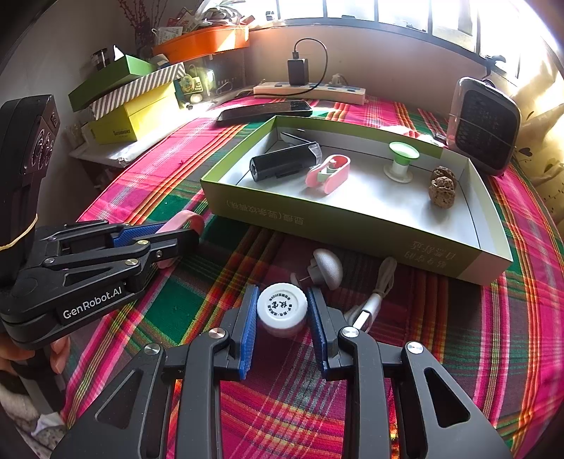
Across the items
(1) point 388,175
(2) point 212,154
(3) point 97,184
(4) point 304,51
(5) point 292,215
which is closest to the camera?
(5) point 292,215

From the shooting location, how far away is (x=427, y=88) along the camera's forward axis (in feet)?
1.178

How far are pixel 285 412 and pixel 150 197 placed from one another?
240 mm

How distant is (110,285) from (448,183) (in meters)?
0.247

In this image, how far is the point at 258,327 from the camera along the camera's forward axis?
0.119 metres

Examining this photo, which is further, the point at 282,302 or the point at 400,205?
the point at 400,205

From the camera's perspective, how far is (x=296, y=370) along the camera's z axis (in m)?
0.102

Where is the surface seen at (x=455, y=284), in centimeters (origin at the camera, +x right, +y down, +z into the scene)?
(13.0, 3.6, 12.0)

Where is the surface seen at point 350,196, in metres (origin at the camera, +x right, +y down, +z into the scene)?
(0.062, -0.036, 0.182)

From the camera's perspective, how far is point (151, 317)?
12.5cm

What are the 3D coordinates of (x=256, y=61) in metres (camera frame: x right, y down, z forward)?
(-0.076, -0.546, 0.513)

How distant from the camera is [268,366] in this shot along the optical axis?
104 millimetres

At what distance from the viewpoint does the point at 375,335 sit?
0.109 metres

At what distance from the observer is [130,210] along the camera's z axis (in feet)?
0.669

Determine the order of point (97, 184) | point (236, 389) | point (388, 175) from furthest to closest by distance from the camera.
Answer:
point (97, 184) → point (388, 175) → point (236, 389)

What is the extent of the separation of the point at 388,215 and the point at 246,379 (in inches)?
6.22

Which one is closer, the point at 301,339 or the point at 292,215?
the point at 301,339

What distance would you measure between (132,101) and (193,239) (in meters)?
0.401

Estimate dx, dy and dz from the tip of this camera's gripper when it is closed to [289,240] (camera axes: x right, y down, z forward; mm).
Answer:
(5, -34, 29)

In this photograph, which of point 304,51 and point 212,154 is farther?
point 304,51

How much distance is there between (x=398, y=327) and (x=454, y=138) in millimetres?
291

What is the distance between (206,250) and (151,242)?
46mm

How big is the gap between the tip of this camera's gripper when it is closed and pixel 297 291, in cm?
2.0

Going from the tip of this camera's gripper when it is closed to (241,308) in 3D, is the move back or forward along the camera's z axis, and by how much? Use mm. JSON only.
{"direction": "back", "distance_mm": 32}

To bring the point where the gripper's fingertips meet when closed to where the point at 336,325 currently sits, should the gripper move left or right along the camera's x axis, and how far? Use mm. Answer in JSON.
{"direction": "right", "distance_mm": 23}

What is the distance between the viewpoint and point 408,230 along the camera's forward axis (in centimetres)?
11.0

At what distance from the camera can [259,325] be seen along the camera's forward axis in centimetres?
12.0
